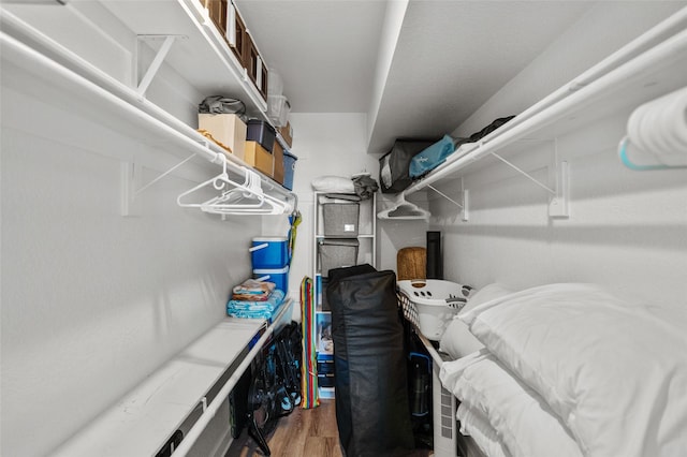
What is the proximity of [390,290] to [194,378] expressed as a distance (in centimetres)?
109

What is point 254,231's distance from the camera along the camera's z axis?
2082mm

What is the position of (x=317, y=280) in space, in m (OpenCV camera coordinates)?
(-0.23, 0.46, 2.13)

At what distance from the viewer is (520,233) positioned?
41.2 inches

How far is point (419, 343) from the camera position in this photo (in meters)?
1.72

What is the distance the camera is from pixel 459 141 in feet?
4.15

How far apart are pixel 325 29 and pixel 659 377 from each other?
176 cm

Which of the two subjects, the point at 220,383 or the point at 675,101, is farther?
the point at 220,383

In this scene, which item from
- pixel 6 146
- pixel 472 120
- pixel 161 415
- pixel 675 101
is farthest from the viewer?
pixel 472 120

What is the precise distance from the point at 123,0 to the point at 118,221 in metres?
0.65

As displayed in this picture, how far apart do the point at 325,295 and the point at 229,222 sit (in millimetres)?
974

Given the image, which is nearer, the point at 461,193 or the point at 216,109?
the point at 216,109

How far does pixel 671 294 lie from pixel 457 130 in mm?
1380

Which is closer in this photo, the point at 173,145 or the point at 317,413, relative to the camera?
the point at 173,145

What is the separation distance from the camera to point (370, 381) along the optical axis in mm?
1444

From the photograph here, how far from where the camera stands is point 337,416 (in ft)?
5.23

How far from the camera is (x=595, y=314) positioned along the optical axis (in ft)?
1.68

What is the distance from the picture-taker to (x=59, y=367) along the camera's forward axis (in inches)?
24.3

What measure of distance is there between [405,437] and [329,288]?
969 millimetres

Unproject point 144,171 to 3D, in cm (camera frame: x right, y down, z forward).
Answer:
(-72, -21, 88)

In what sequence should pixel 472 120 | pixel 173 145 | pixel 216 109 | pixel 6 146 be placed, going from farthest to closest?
pixel 472 120, pixel 216 109, pixel 173 145, pixel 6 146

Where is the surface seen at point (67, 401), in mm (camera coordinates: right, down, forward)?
(-720, 451, 636)

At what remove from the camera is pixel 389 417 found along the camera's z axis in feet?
4.63
